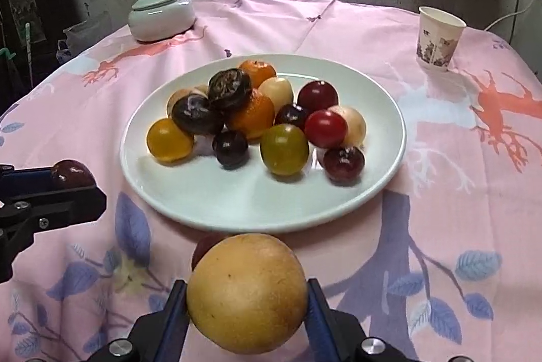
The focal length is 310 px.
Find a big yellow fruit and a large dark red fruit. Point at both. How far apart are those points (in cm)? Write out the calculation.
Big yellow fruit: pixel (248, 295), depth ≈ 9.8 cm
Large dark red fruit: pixel (318, 96), depth ≈ 26.9 cm
Gap across the image ≈ 14.6 cm
Depth gap = 26.9 - 9.8 = 17.1 cm
Straight-line distance = sqrt(gap across the image^2 + depth gap^2) = sqrt(14.6^2 + 17.1^2) = 22.5 cm
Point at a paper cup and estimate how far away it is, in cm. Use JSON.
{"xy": [439, 29], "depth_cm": 30.7}
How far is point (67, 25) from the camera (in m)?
1.279
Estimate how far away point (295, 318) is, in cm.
10.0
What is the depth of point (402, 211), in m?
0.220
